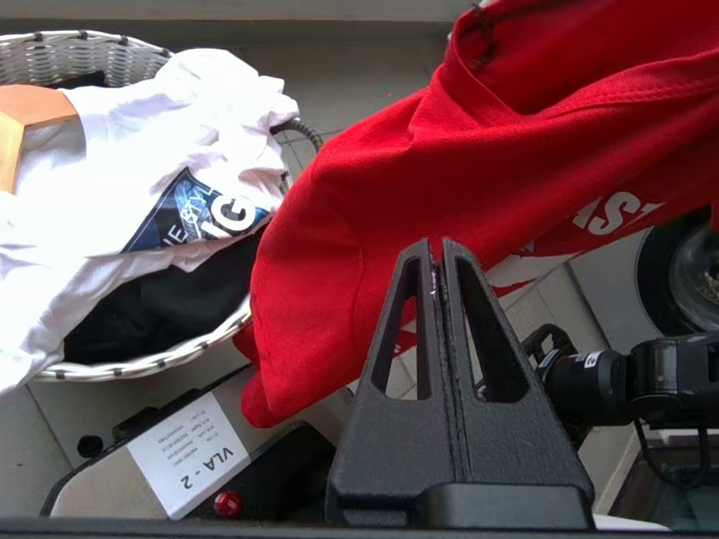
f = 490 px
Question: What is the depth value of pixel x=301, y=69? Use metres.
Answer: The distance between the camera and pixel x=301, y=69 comes out to 1.158 metres.

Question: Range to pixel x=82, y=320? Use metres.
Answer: Pixel x=82, y=320 has a depth from the camera of 0.474 metres.

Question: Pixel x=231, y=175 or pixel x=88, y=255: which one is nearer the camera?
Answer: In this photo, of pixel x=231, y=175 and pixel x=88, y=255, the one closer to the camera is pixel x=88, y=255.

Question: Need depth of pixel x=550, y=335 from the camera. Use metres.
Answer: From where the picture was taken, pixel x=550, y=335 is about 0.629 metres away.

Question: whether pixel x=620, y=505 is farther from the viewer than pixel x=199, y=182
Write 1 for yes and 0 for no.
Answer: 1

